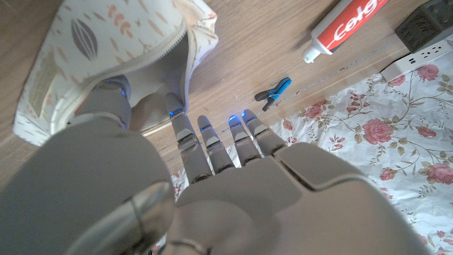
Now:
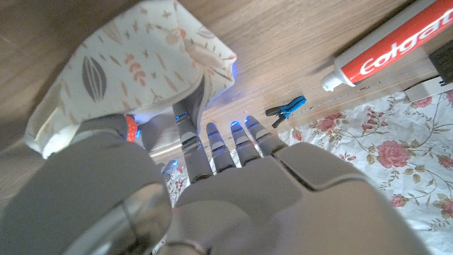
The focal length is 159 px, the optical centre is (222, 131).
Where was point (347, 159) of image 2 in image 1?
[337, 142]
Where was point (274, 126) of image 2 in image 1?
[264, 109]
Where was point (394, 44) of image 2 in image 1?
[359, 8]
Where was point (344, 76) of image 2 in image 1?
[321, 45]
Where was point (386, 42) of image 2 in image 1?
[353, 6]
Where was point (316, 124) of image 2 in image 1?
[304, 112]
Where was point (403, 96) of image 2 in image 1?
[380, 77]
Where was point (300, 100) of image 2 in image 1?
[286, 81]
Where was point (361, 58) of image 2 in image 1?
[333, 25]
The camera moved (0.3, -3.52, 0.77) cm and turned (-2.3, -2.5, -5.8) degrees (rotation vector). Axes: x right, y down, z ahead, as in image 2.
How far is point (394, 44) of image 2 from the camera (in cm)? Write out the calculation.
Match in image 1: (359, 8)
Lens distortion: small, but non-square pixels can throw off triangulation
Depth ≈ 14.4 cm
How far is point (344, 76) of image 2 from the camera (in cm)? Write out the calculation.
Match in image 1: (321, 45)
Lens distortion: small, but non-square pixels can throw off triangulation
Depth ≈ 17.4 cm
